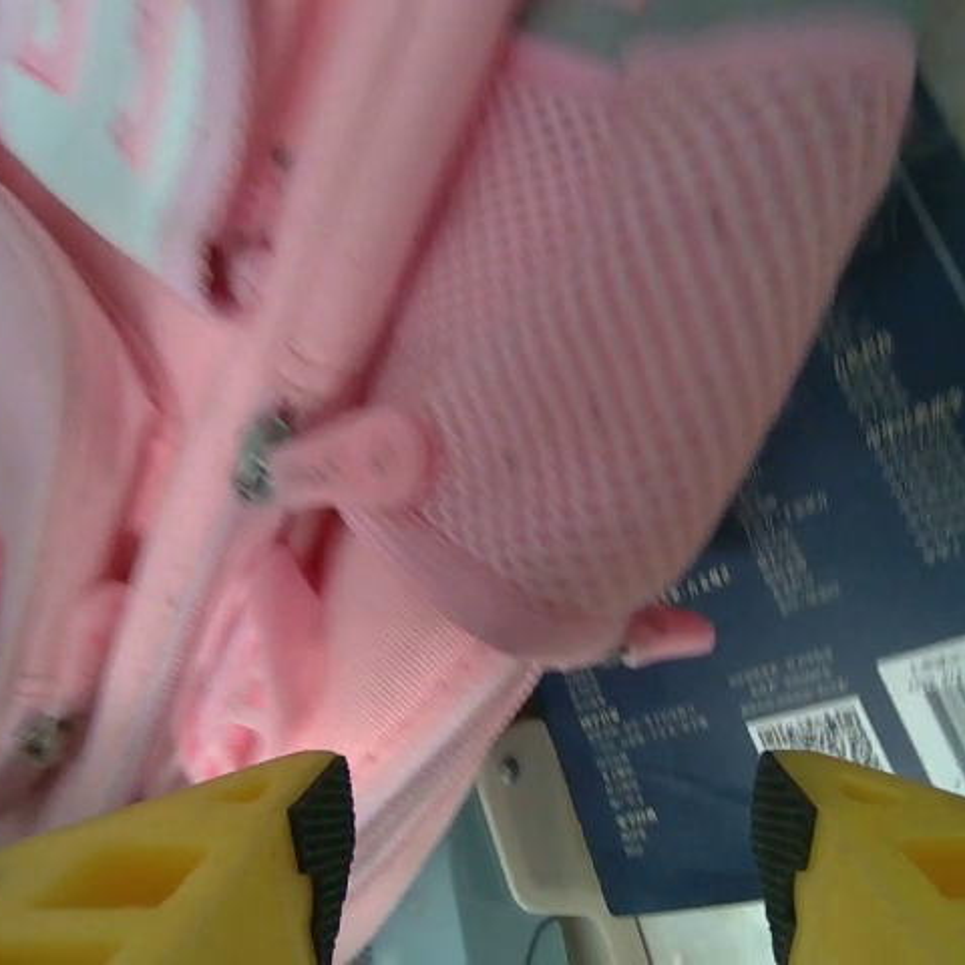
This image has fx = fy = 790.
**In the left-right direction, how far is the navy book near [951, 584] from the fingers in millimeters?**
right 69 mm

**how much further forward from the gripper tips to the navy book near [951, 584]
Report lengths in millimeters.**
approximately 46 mm

